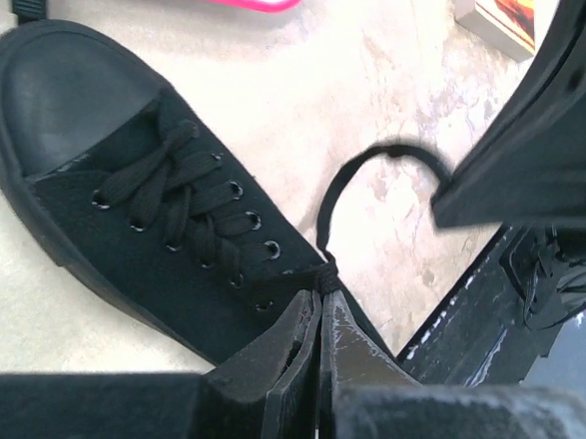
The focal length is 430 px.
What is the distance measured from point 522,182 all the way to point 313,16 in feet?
0.644

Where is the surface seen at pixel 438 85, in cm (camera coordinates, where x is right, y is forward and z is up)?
(12.6, 35.9, 11.6)

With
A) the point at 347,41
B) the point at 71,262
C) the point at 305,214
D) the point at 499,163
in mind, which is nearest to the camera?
the point at 499,163

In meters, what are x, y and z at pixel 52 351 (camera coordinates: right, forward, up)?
(-0.106, 0.202, -0.059)

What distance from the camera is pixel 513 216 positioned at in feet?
0.595

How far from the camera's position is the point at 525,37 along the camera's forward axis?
0.405 m

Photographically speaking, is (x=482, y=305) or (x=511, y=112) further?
(x=482, y=305)

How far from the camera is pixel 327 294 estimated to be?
0.135m

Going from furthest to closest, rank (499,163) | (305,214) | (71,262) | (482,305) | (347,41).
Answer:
(482,305) → (347,41) → (305,214) → (71,262) → (499,163)

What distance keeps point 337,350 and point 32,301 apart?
16.6cm

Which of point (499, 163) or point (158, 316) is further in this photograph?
point (158, 316)

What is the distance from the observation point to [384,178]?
1.034 feet

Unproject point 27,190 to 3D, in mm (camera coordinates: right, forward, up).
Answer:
(-102, 178, 11)

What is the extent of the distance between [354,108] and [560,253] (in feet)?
0.877

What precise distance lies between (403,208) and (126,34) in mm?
210

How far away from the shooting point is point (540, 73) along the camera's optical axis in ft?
0.534

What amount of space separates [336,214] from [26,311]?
0.578 ft

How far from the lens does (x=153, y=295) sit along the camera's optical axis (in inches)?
7.69

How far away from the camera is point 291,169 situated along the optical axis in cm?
27.6

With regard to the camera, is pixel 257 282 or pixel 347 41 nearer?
pixel 257 282

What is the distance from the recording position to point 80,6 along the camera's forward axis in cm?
22.6

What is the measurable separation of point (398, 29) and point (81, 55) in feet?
0.814

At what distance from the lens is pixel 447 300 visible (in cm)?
34.0
